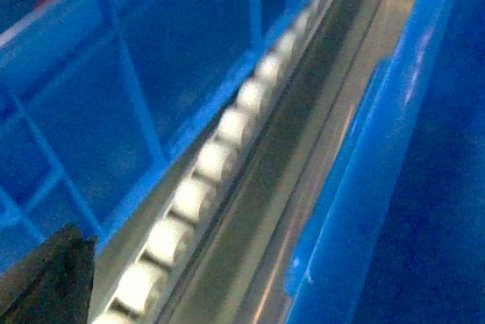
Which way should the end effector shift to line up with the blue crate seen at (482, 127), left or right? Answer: Relative to my fingers, the blue crate seen at (482, 127) is on my right.
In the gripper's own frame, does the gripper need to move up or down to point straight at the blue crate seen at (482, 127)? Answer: To aim directly at the blue crate seen at (482, 127), the end effector must shift, in its own frame, down.
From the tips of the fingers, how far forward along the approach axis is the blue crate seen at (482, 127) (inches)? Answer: Along the tool axis, the blue crate seen at (482, 127) sits beyond the tool tip by 8.3 in.
